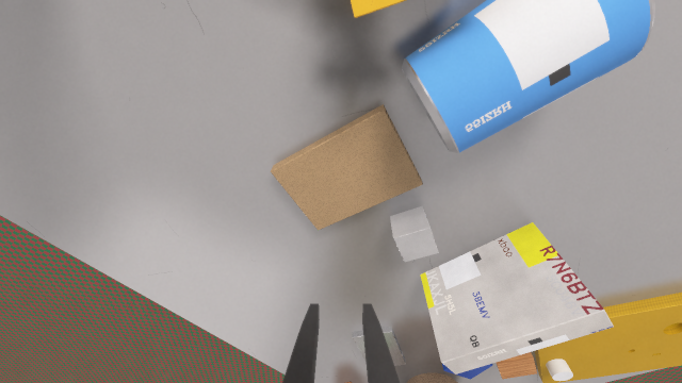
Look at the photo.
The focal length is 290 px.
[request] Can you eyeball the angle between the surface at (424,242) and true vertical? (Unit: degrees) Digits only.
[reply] 90
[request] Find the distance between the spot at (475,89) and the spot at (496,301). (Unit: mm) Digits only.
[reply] 201
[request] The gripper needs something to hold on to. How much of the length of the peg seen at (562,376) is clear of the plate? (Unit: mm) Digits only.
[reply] 17
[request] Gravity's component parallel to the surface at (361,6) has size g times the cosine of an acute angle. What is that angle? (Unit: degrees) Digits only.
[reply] 90
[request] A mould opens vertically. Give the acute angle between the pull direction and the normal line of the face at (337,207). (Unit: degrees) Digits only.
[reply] 0
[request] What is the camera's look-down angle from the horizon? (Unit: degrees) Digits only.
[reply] 57
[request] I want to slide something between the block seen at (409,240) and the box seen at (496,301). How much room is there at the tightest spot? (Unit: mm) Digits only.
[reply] 52
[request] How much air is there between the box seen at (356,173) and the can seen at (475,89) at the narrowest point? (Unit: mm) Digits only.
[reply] 25
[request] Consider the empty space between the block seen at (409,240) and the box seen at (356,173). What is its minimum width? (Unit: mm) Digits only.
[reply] 28
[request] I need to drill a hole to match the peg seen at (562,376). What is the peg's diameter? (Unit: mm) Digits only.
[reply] 26
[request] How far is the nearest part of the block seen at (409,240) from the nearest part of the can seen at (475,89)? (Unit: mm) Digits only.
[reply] 80
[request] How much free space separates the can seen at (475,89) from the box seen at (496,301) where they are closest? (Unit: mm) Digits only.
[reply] 143
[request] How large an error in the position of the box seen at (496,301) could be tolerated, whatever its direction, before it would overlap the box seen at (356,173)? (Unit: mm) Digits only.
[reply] 115
